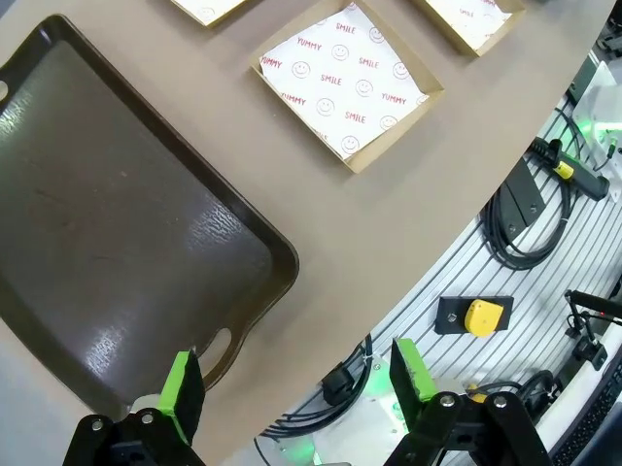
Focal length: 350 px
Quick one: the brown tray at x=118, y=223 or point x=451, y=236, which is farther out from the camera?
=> It's point x=451, y=236.
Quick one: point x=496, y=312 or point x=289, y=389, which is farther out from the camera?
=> It's point x=496, y=312.
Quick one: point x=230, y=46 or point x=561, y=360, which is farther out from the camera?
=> It's point x=561, y=360.
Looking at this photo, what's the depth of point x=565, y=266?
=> Roughly 22.0 inches from the viewpoint.
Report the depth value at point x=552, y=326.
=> It's roughly 22.4 inches from the lens.
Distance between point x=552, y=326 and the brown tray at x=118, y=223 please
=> ~29.5 inches
